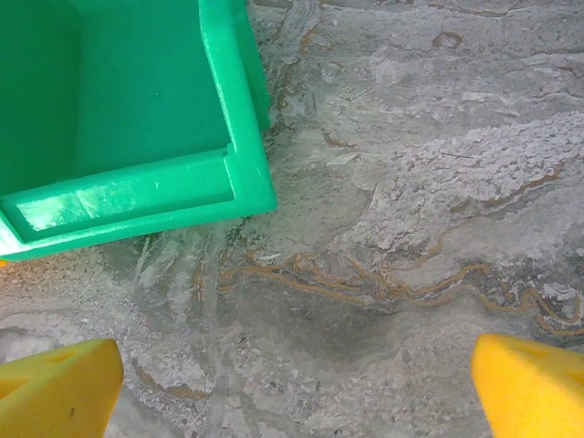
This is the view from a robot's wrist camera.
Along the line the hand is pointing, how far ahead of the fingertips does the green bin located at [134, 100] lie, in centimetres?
Still 14.3 centimetres.

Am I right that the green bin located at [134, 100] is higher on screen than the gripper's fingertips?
Yes.

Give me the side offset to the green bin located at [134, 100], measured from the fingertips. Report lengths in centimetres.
Looks like 9.1 centimetres left.

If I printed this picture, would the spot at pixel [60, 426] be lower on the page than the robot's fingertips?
Yes.

